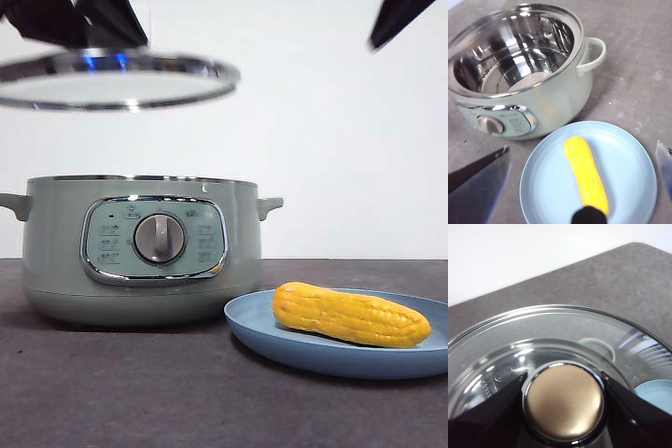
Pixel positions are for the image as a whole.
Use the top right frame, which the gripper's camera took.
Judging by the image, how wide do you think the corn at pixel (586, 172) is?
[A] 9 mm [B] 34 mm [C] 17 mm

[B] 34 mm

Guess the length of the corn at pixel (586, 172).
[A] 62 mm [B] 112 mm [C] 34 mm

[B] 112 mm

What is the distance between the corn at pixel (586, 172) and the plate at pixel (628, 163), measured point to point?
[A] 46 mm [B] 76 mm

[B] 76 mm

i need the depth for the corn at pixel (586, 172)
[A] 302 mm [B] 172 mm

[A] 302 mm

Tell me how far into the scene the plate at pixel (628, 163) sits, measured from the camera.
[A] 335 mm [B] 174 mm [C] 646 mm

[A] 335 mm

